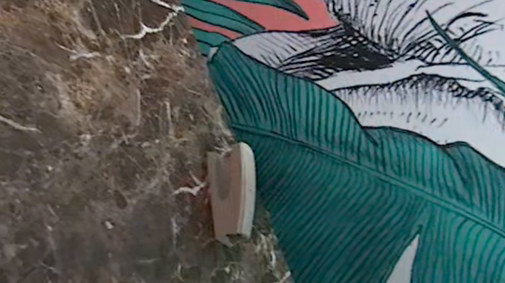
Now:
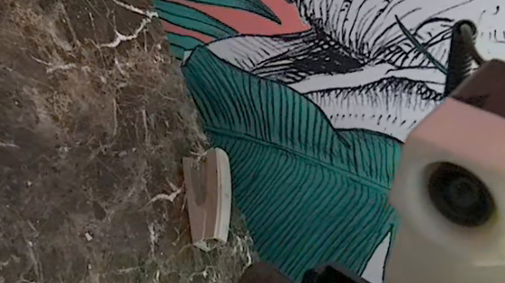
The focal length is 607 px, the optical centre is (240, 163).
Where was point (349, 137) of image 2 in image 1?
[377, 134]
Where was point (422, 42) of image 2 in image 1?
[454, 38]
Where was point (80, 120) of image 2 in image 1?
[103, 109]
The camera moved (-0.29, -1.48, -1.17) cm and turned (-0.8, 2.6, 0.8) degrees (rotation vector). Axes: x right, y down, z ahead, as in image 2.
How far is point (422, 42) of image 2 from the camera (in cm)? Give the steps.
In image 1: (454, 38)
Lens distortion: small, but non-square pixels can throw off triangulation
Depth: about 75.8 cm
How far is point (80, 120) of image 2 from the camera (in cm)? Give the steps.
In image 1: (103, 109)
Lens distortion: small
With the camera's turn undone = (103, 109) rotated by (0.8, -2.6, -0.8) degrees = (73, 102)
Parallax in y = 102 - 120 = -18 px
Pixels from centre = 102 - 163 = -61 px
Depth = (focal length * move down - pixels from centre * move ahead) / parallax = (607 * (-1.48) - (-61) * (-1.17)) / (-18) = (-898.36 - 71.37) / (-18) = -969.73 / (-18) = 53.9 cm
